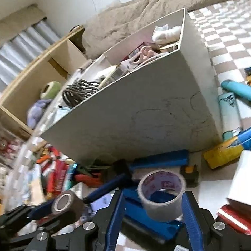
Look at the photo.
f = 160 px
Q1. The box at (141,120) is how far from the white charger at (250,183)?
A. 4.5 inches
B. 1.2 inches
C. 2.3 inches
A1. A.

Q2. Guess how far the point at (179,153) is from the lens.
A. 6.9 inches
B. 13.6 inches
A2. A.

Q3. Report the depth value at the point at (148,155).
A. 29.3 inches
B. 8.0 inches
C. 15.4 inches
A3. B.

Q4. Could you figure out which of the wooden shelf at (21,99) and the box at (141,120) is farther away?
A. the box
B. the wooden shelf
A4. B.

